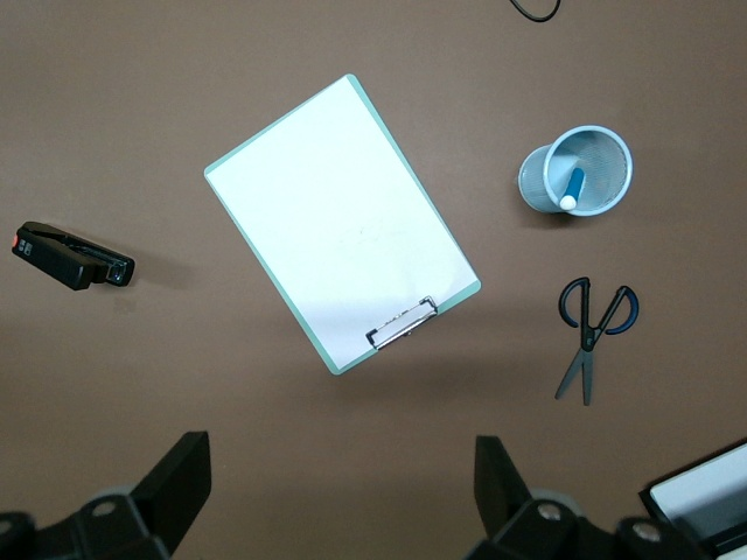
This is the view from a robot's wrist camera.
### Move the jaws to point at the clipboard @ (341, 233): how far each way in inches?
left 1.1 inches, up 2.9 inches

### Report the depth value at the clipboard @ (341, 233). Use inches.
approx. 22.1 inches

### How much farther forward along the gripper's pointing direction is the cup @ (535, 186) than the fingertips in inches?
approx. 13.5 inches

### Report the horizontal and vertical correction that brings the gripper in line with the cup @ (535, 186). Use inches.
right 7.4 inches, up 4.9 inches

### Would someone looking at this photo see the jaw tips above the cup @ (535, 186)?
no

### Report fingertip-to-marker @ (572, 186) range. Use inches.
approx. 16.1 inches

